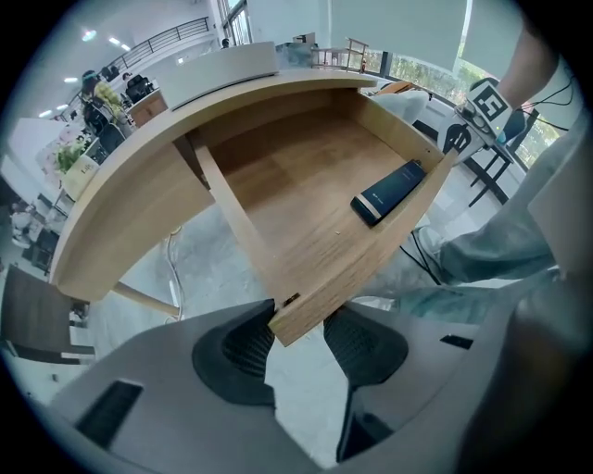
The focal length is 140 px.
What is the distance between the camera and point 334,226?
149 mm

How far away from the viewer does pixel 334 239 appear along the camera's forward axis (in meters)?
0.147

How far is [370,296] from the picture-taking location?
396mm

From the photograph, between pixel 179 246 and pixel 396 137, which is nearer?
pixel 396 137

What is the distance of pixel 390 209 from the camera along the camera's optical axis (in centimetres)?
16.7

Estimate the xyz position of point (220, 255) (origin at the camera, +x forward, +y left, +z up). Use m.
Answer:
(0.527, 0.315, -0.091)

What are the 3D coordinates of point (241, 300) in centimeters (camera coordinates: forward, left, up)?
(44.2, 19.5, -23.7)

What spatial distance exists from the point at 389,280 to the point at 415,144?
427 mm

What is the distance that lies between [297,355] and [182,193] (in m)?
0.508

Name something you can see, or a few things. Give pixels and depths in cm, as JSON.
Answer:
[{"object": "dark blue book", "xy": [390, 191], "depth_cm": 17.2}, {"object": "drawer", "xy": [278, 181], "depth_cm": 16.2}]

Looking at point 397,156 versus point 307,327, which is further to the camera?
point 397,156

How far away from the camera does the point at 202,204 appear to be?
206 millimetres

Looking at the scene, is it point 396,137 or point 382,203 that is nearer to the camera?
point 382,203

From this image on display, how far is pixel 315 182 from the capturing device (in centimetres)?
16.4

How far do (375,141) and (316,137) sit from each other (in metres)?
0.111

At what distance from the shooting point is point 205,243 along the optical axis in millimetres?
557

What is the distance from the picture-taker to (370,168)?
0.587 ft

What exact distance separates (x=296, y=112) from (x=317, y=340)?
24.30 inches
